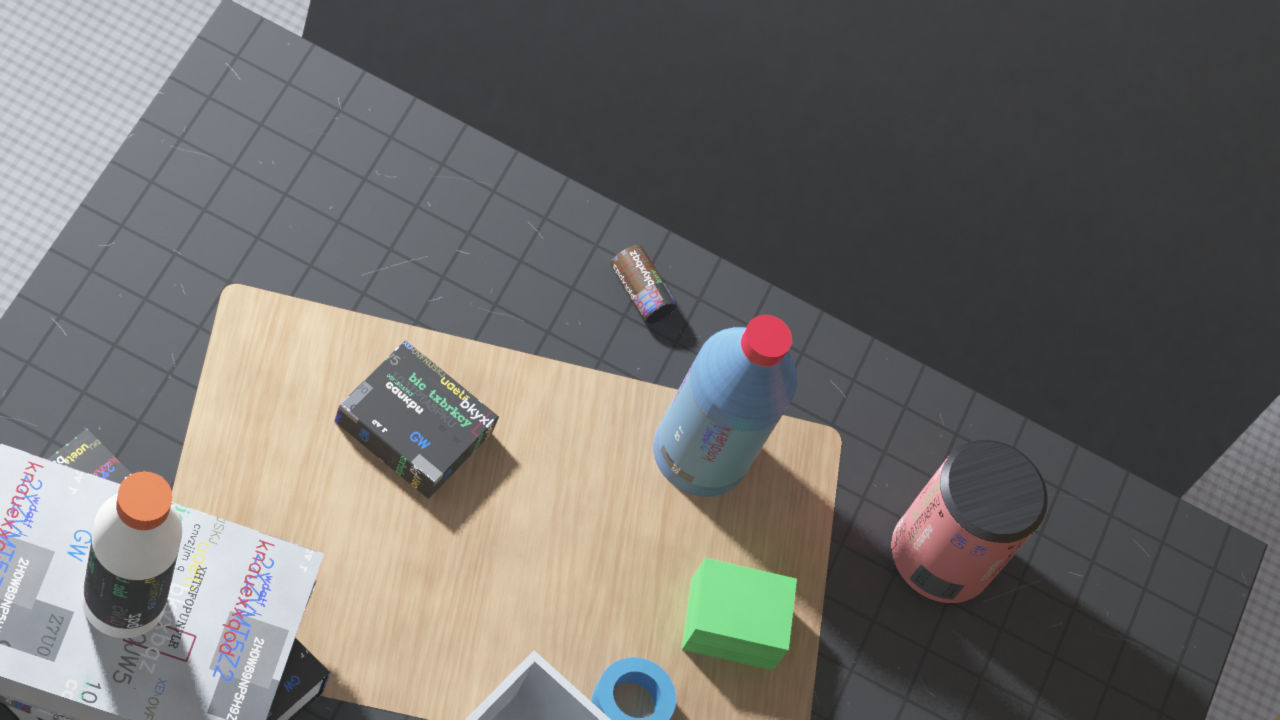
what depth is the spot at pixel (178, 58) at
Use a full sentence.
The scene depth at the spot at pixel (178, 58) is 3.0 metres.
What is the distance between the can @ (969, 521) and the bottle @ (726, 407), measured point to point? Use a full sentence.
The 3D distance between the can @ (969, 521) and the bottle @ (726, 407) comes to 0.2 metres.
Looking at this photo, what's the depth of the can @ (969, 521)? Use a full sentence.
The can @ (969, 521) has a depth from the camera of 1.8 metres.
